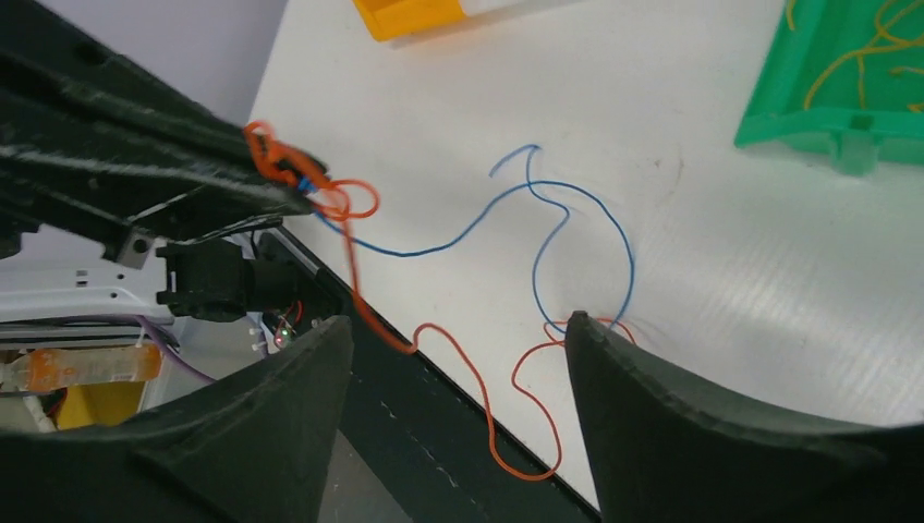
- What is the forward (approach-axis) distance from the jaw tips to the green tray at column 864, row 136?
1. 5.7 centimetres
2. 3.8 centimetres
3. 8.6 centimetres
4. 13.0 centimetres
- 3.
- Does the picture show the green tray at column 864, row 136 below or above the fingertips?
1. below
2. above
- 2.
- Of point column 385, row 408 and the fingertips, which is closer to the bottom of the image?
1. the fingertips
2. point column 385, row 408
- 2.
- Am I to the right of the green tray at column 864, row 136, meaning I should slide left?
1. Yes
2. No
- 2.
